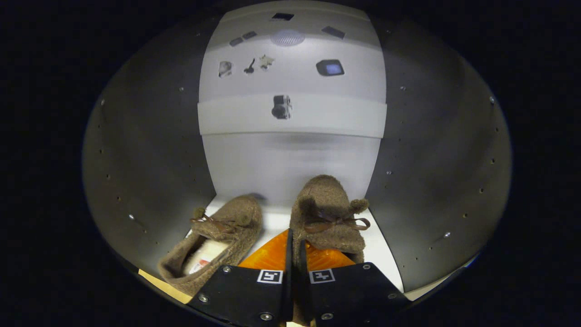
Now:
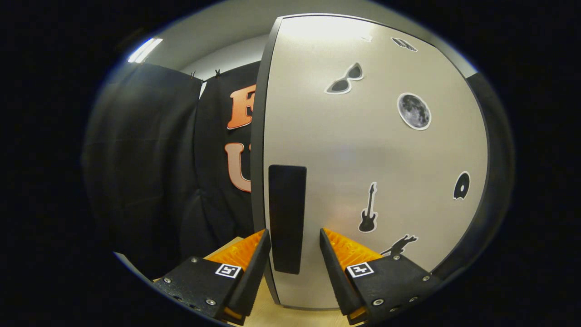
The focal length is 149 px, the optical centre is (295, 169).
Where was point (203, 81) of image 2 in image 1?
out of view
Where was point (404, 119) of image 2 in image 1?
moved
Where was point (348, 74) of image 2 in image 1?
moved
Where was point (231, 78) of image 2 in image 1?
out of view
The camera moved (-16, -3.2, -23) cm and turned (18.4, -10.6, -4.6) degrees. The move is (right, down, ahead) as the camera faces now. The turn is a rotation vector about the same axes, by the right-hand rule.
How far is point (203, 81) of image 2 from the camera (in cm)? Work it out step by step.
In image 1: out of view, so can't triangulate
Estimated depth ≈ 82.4 cm
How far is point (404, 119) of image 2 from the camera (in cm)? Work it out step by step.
In image 1: it moved, so can't triangulate
Estimated depth ≈ 10.7 cm
